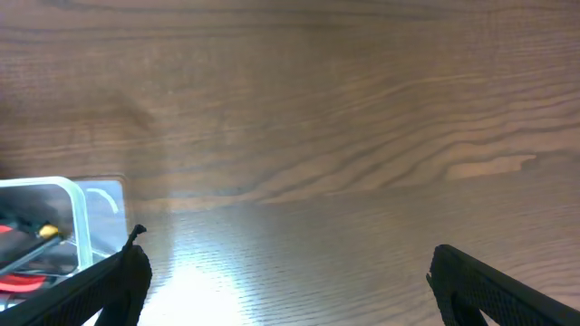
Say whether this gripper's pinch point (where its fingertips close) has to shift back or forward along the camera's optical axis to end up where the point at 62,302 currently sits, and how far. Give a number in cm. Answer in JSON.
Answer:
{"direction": "back", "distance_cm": 3.3}

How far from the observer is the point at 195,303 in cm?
32.9

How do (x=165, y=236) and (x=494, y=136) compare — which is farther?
(x=494, y=136)

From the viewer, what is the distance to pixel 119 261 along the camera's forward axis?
8.0 centimetres

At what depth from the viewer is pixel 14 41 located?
30.9 centimetres

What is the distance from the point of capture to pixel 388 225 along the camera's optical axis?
34.6cm

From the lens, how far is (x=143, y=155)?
1.055 ft

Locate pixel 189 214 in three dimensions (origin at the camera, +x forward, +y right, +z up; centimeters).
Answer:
(32.7, -10.9, -5.8)

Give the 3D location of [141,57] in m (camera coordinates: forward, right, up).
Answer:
(0.319, -0.159, 0.114)

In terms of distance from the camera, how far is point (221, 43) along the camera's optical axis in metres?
0.326

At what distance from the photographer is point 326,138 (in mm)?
338

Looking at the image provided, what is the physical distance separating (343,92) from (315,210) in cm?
13.9

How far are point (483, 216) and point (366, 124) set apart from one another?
0.608ft

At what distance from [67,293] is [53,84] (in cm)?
33.9

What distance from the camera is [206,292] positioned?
330 millimetres

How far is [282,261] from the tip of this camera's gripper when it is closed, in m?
0.255

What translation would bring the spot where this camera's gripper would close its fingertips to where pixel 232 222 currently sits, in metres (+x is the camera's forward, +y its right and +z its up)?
(0.236, -0.062, -0.033)

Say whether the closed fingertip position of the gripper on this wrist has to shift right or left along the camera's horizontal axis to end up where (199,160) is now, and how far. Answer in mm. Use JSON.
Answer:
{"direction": "left", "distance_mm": 97}

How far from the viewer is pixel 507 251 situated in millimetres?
360

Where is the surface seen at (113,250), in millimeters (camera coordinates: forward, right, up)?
(321, -191, -98)

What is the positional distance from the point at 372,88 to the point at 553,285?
1.105 ft

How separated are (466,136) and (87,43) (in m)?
0.444

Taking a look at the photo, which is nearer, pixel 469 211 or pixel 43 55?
pixel 43 55

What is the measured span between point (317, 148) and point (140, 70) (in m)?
0.214
